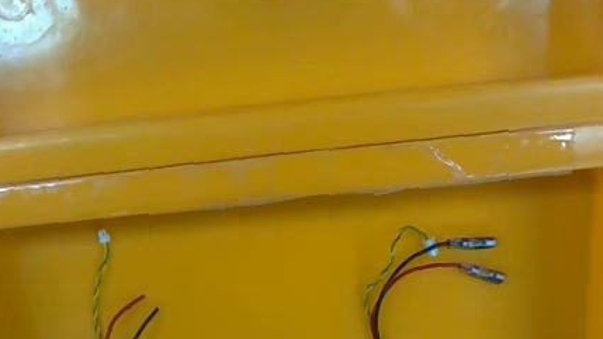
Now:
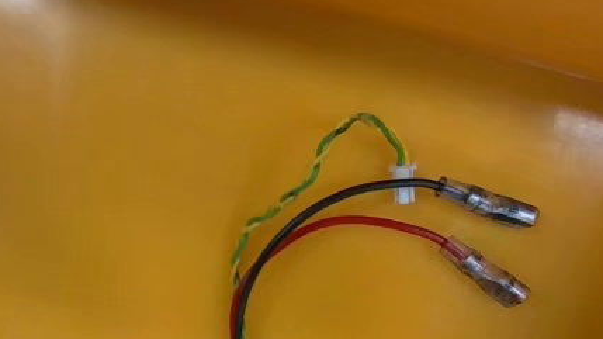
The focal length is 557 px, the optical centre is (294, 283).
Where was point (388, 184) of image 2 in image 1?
[425, 250]
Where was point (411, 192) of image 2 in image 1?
[436, 250]
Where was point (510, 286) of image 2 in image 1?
[495, 275]
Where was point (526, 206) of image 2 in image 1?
[489, 238]
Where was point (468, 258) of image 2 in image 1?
[472, 269]
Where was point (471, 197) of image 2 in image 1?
[463, 243]
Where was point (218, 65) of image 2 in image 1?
[334, 225]
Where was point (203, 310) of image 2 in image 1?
[357, 332]
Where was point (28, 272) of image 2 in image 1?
out of view
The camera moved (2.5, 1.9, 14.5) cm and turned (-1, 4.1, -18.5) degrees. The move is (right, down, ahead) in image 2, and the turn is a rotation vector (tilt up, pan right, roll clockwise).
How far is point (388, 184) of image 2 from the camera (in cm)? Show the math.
In image 1: (425, 250)
Lens distortion: small
Corrected for the turn = (425, 250) rotated by (1, -4.1, 18.5) degrees = (389, 277)
Parallax in y = 277 − 184 = 93 px
Pixels from centre = 277 − 283 = -6 px
Depth = (focal length × move down − pixels from centre × move ahead) / parallax = (557 × 1.9 − (-6) × 14.5) / 93 = (1058.3 − (-87)) / 93 = 1145.3 / 93 = 12.3 cm
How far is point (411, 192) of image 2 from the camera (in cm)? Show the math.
In image 1: (436, 250)
Lens distortion: small
Corrected for the turn = (436, 250) rotated by (1, -4.1, 18.5) degrees = (400, 281)
Parallax in y = 281 − 192 = 89 px
Pixels from centre = 281 − 283 = -2 px
Depth = (focal length × move down − pixels from centre × move ahead) / parallax = (557 × 1.9 − (-2) × 14.5) / 89 = (1058.3 − (-29)) / 89 = 1087.3 / 89 = 12.2 cm
